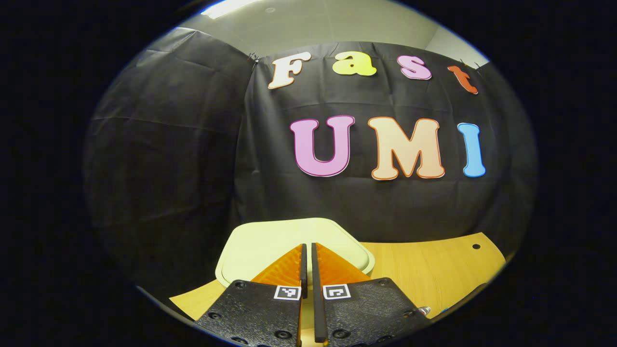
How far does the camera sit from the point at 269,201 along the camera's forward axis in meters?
0.795

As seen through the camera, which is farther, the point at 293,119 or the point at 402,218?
the point at 293,119

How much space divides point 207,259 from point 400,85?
1.374m

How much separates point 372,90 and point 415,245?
826 millimetres

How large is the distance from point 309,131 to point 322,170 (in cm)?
21.3

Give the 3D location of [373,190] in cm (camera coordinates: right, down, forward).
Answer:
(27.2, 7.2, 59.7)

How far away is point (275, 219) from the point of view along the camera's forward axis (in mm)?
793

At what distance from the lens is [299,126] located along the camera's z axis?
694 millimetres

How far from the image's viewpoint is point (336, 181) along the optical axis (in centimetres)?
64.9

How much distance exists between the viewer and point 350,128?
2.008 ft

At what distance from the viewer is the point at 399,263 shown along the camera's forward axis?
39.3 cm

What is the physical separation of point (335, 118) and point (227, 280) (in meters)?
0.697

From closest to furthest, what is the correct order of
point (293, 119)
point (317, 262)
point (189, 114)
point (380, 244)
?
1. point (317, 262)
2. point (189, 114)
3. point (380, 244)
4. point (293, 119)

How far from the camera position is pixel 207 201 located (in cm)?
60.8

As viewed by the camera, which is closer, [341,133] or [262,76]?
[341,133]

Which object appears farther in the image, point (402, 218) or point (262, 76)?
point (262, 76)

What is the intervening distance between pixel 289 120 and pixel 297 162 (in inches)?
9.84

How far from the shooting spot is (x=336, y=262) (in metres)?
0.108

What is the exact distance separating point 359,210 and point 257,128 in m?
0.720

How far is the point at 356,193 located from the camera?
0.623 m

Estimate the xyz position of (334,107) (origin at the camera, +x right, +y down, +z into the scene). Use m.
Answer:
(0.119, -0.354, 0.632)

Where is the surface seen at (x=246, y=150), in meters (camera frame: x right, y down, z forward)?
(-0.358, -0.164, 0.823)

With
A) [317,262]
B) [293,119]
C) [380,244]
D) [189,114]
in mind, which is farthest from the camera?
[293,119]
